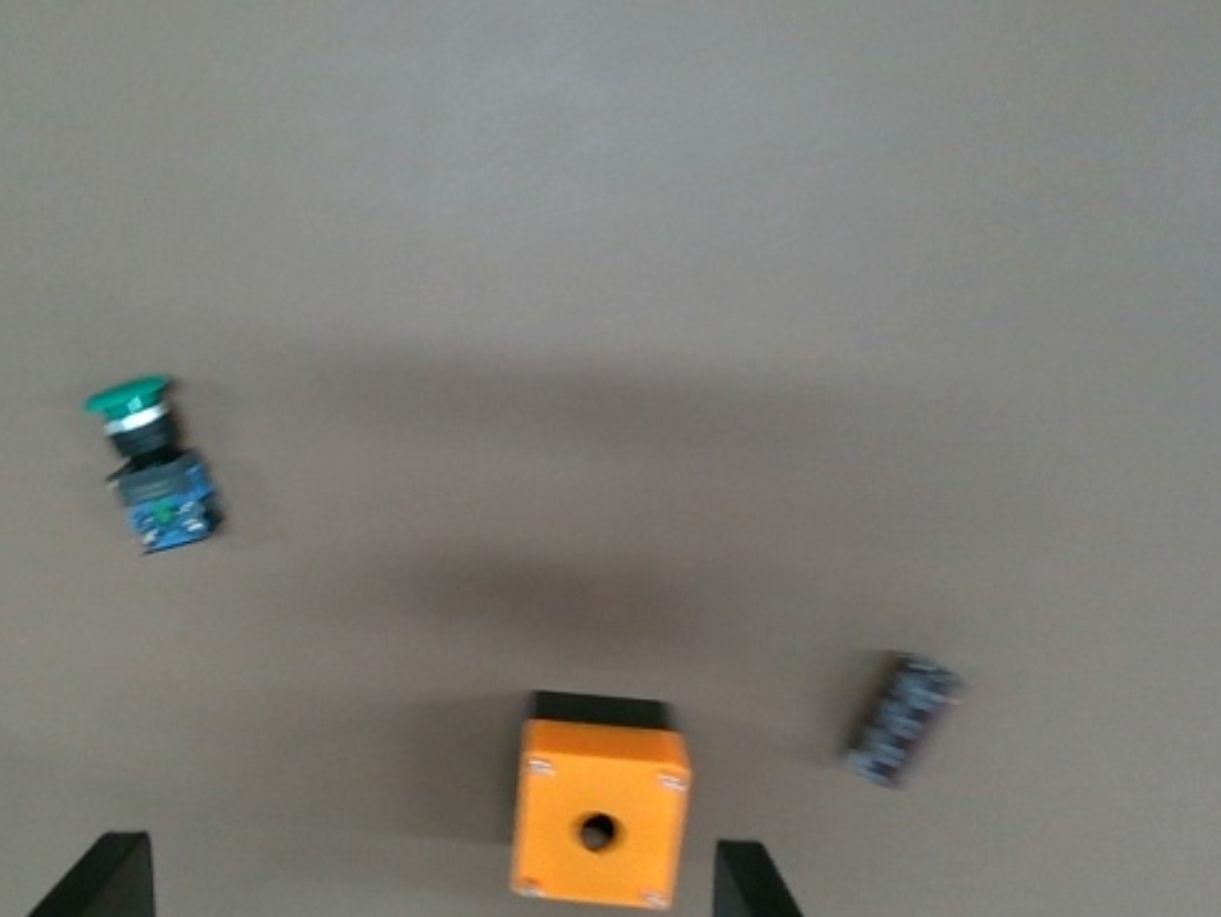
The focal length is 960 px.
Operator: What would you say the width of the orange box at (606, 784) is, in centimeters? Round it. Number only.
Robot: 8
